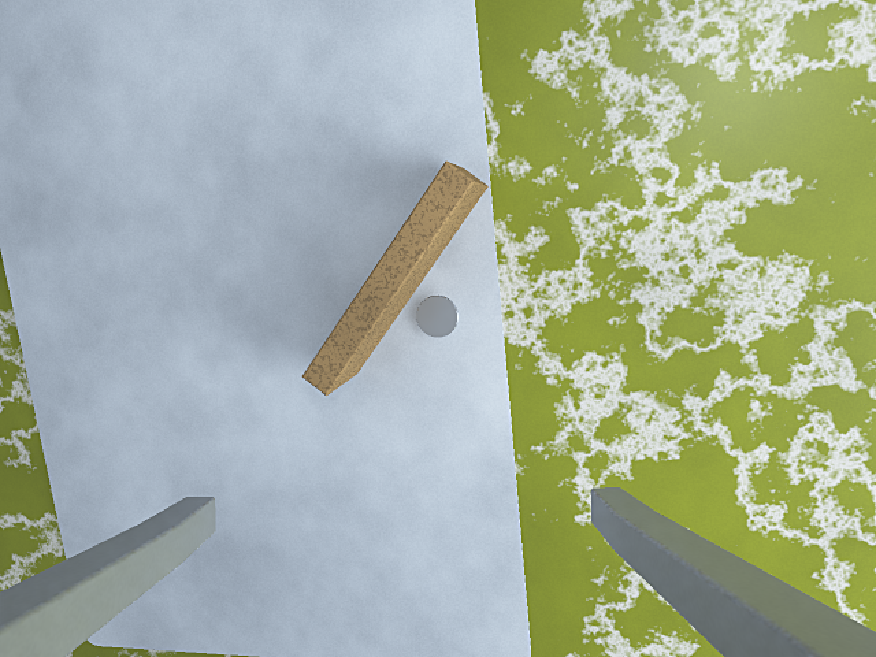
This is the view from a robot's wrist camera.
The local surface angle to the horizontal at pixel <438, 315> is 0°.
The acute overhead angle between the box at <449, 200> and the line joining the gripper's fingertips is 53°.
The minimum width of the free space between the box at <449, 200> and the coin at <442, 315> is 5mm.
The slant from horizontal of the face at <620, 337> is 0°.
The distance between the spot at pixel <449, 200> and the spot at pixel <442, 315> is 63mm.
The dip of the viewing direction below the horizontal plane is 74°.
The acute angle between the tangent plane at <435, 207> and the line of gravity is 90°.
